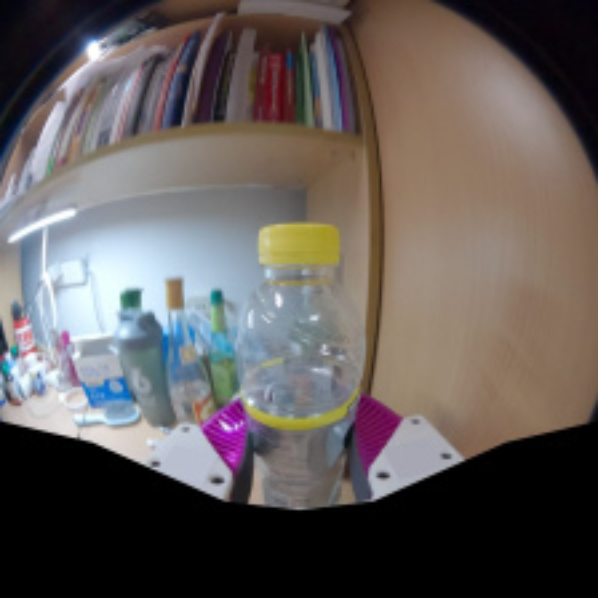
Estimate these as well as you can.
Operator: Let me know whether the spot at pixel (174, 377) is farther from the camera than 0.6 metres.
Robot: nope
Operator: From the camera, how far is the tall wooden panel at pixel (468, 214)?
Robot: approximately 0.153 metres
Operator: How far is the spot at pixel (222, 305) to the tall wooden panel at pixel (468, 214)?
Robot: approximately 0.374 metres
Operator: Say whether the spot at pixel (300, 174) is located less than 0.3 metres from the camera that shot this.
Robot: nope
Operator: Please tell me the depth of the spot at pixel (222, 305) as seen from the camera.
Robot: approximately 0.386 metres
Operator: dist the spot at pixel (241, 129) to the spot at pixel (164, 407)?
Robot: approximately 0.459 metres
